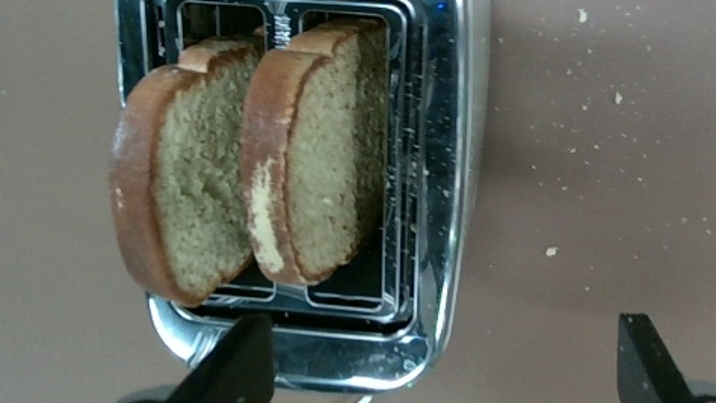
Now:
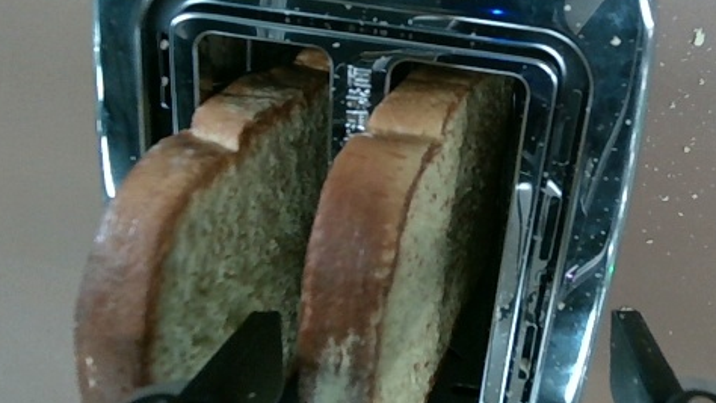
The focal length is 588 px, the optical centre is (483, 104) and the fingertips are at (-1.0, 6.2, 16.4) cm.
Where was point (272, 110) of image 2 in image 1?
[230, 52]
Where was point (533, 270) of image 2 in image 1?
[409, 155]
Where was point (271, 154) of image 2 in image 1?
[230, 81]
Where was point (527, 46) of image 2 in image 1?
out of view
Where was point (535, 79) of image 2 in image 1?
[391, 18]
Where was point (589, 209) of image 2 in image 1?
[432, 100]
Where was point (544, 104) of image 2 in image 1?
[399, 34]
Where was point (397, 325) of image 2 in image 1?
[306, 169]
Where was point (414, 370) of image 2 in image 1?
[330, 220]
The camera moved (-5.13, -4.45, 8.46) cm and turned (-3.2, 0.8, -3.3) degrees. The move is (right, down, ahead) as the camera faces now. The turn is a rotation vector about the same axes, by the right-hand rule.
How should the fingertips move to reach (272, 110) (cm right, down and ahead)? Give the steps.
Match in image 1: (230, 52)
Lens distortion: small
Without the rotation = (230, 52) rotated by (3.2, -0.8, 3.3) degrees = (223, 3)
Disparity in y = 3 − 110 = -107 px
Pixels from centre = 3 − 104 = -101 px
Depth = (focal length × move down − pixels from centre × move ahead) / disparity = (588 × (-4.45) − (-101) × 8.46) / (-107) = (-2616.6 − (-854.46)) / (-107) = -1762.14 / (-107) = 16.5 cm
Right of the camera = (x − centre x) × depth / focal length = (272 − 483) × 16.5 / 588 = -5.9 cm
Down from the camera = (y − centre y) × depth / focal length = (110 − 104) × 16.5 / 588 = 0.2 cm
Offset = (right, down, depth) − fingertips = (-5.9, 0.2, 16.5) − (-1.0, 6.2, 16.4) = (-4.9, -6.0, 0.1) cm
Is that point where the fingertips would close? no
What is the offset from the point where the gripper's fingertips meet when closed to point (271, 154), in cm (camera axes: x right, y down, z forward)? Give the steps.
Match in image 1: (230, 81)
Lens distortion: small
Without the rotation = (230, 81) rotated by (3.2, -0.8, 3.3) degrees = (222, 33)
Disparity in y = 33 − 154 = -121 px
Pixels from centre = 33 − 104 = -71 px
Depth = (focal length × move down − pixels from centre × move ahead) / disparity = (588 × (-4.45) − (-71) × 8.46) / (-121) = (-2616.6 − (-600.66)) / (-121) = -2015.94 / (-121) = 16.7 cm
Right of the camera = (x − centre x) × depth / focal length = (271 − 483) × 16.7 / 588 = -6.0 cm
Down from the camera = (y − centre y) × depth / focal length = (154 − 104) × 16.7 / 588 = 1.4 cm
Offset = (right, down, depth) − fingertips = (-6.0, 1.4, 16.7) − (-1.0, 6.2, 16.4) = (-5.0, -4.8, 0.3) cm
Is that point where the fingertips would close? no
